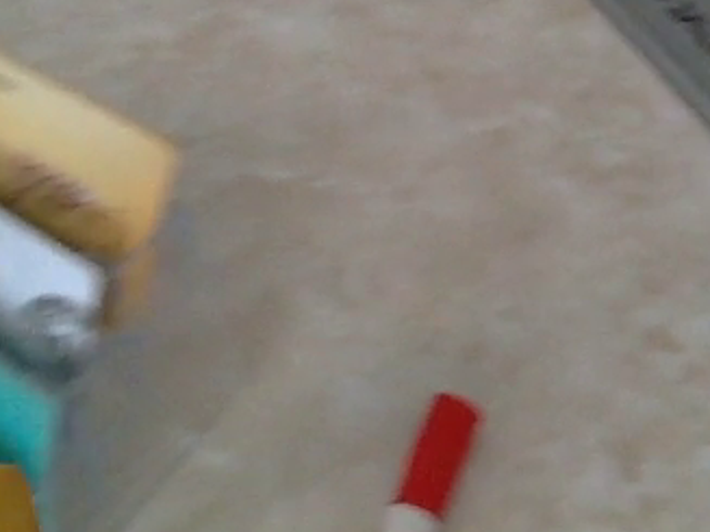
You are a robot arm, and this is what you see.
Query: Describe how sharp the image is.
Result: The image is soft and blurry, especially on the objects at the left.
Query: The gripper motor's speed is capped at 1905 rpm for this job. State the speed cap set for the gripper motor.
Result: The gripper motor's speed is capped at 1905 rpm.
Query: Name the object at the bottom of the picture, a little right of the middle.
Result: A marker with a red cap
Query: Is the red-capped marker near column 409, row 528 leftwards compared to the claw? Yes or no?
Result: yes
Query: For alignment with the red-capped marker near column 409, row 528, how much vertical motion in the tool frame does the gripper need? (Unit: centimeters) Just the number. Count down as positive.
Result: 12.2
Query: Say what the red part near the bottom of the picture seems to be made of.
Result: It seems to be made of plastic.
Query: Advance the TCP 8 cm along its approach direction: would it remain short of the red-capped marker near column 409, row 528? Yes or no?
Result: yes
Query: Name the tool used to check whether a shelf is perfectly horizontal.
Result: A spirit level
